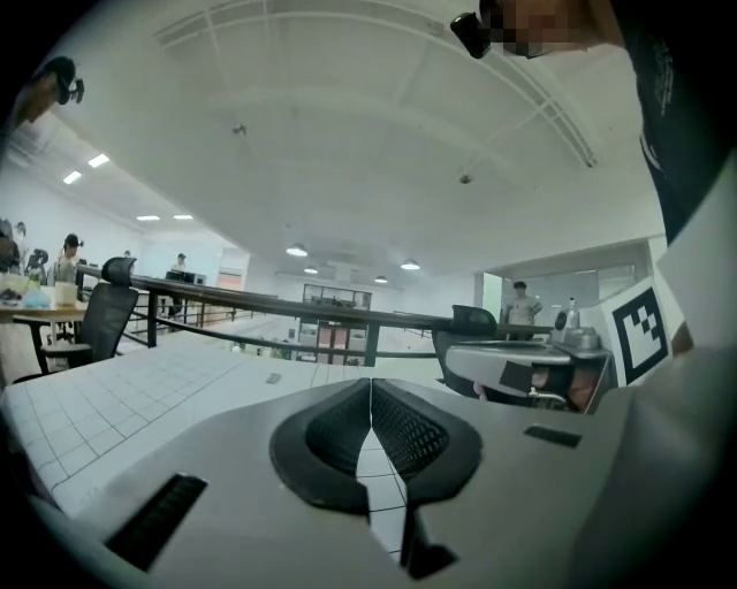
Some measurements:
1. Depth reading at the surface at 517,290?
2.45 m
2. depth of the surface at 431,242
4.97 m
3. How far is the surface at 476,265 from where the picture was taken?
3.62 m
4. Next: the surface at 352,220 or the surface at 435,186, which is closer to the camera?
The surface at 435,186
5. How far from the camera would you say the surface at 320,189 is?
3.33 m
